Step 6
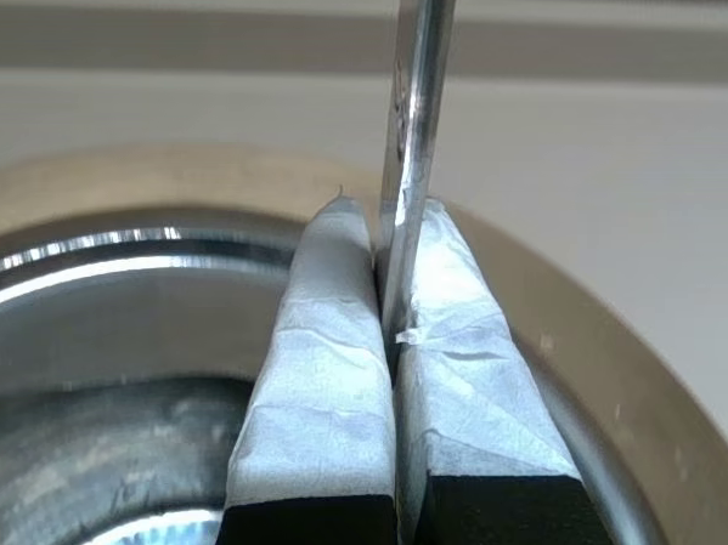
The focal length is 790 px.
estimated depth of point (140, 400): 0.20 m
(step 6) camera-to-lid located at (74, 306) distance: 0.22 m
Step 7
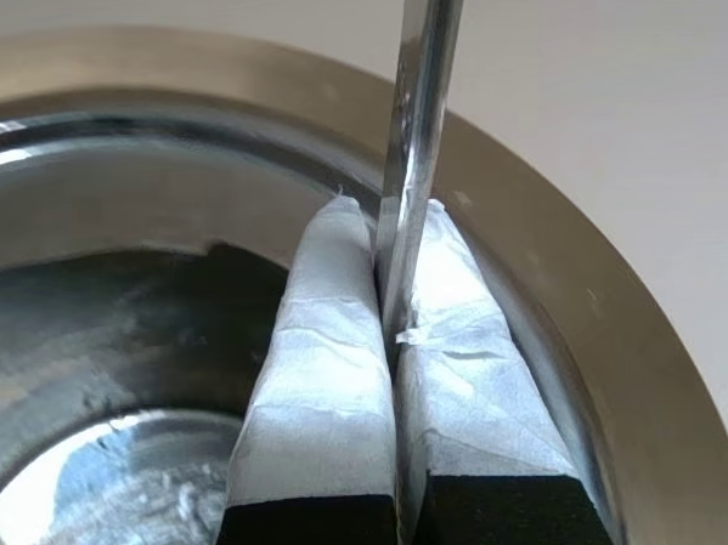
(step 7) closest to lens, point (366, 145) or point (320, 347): Point (320, 347)
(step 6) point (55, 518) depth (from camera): 0.18 m
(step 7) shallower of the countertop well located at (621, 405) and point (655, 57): The countertop well located at (621, 405)
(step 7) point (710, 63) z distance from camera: 0.29 m
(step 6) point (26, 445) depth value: 0.19 m
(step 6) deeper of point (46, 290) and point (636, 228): Point (636, 228)
